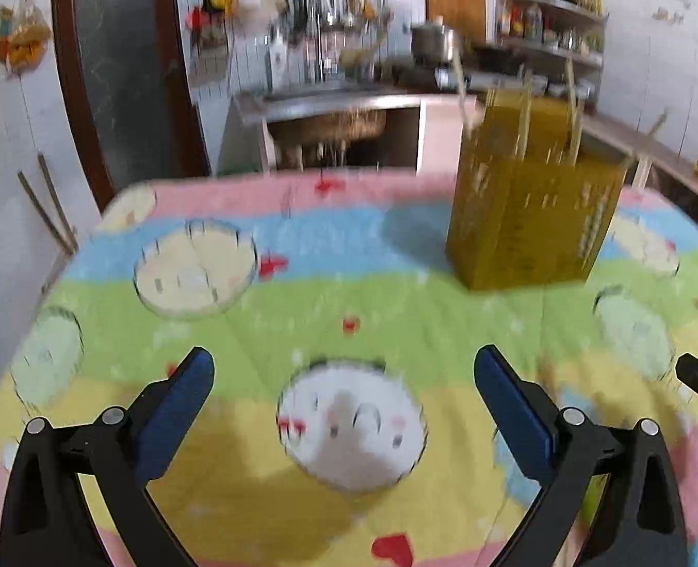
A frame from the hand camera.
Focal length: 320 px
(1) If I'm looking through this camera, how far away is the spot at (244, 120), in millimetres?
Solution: Somewhere near 795 millimetres.
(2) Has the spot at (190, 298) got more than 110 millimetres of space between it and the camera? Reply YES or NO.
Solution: YES
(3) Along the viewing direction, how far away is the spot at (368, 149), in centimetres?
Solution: Approximately 137.6 centimetres.
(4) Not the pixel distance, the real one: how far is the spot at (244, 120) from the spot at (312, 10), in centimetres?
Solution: Roughly 72.2 centimetres in a straight line.
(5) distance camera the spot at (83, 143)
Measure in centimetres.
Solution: Depth: 99.8 centimetres.
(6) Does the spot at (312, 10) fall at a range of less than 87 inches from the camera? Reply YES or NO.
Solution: YES
